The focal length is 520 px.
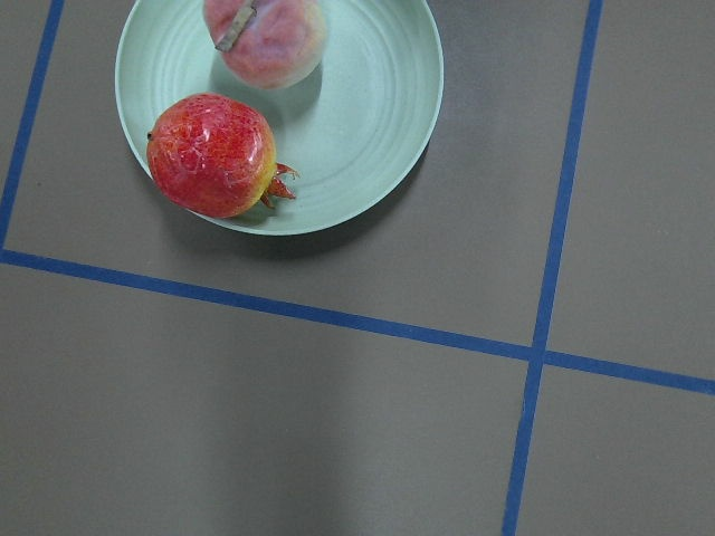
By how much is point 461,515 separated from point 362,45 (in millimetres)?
353

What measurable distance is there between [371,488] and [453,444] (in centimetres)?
6.7

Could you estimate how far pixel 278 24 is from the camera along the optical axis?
31.6 cm

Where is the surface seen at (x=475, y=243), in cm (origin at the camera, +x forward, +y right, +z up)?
(38.2, 8.7, 1.6)

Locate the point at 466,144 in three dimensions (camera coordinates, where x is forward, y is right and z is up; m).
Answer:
(0.387, 0.082, 0.091)

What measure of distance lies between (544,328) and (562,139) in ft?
0.469

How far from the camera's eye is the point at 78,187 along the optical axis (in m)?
0.386

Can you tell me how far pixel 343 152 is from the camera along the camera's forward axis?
38.2 cm

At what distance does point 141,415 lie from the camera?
376 millimetres

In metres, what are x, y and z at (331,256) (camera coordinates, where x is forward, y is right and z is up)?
(0.382, -0.020, 0.007)

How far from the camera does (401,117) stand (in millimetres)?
377

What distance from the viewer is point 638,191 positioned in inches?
15.12

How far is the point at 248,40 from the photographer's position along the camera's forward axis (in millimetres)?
318

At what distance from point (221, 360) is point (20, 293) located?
0.520ft

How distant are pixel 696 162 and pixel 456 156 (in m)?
0.180

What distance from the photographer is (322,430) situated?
37.4 cm

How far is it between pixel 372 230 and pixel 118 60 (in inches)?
8.46

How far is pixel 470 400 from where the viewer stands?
375mm
